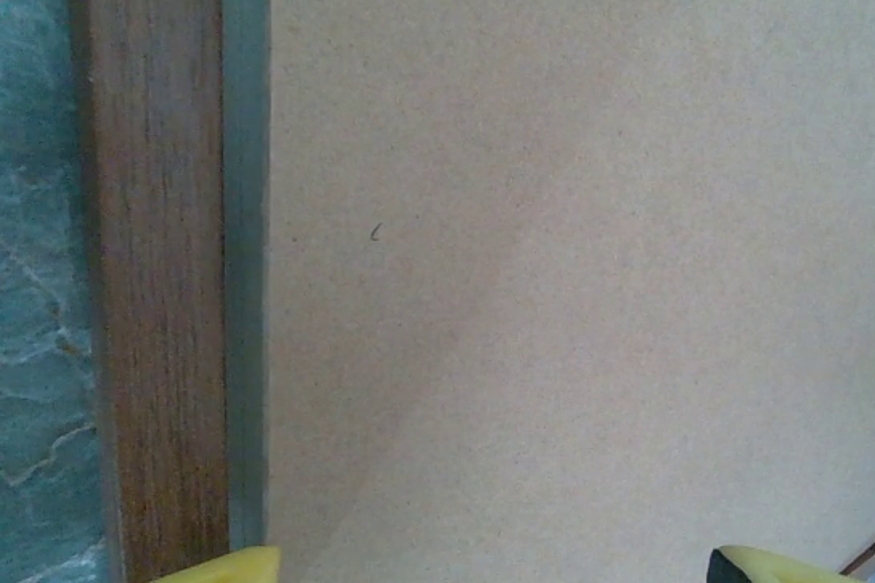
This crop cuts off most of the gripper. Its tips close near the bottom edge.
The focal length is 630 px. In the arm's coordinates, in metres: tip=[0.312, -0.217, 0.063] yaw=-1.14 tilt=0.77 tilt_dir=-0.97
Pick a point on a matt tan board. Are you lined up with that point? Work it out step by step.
Matt tan board: at (630, 228)
Spot straight below the gripper: (371, 479)
Error right in the image ~ 0.075 m
Error up in the image ~ 0.039 m
Image right, in the arm's axes = (cos(yaw), sin(yaw)) = (cos(-1.14), sin(-1.14)) = (0.418, -0.909)
Image up, in the arm's axes = (-sin(yaw), cos(yaw)) = (0.909, 0.418)
Move = error right * image right + error up * image up = 0.075 * (0.418, -0.909) + 0.039 * (0.909, 0.418) = (0.067, -0.052) m
Goal = tip + move = (0.312, -0.217) + (0.067, -0.052) = (0.379, -0.269) m
Length of the move = sqrt(0.067**2 + (-0.052)**2) = 0.085 m
Lined up (within 0.02 m)? 0.085 >= 0.02, so no
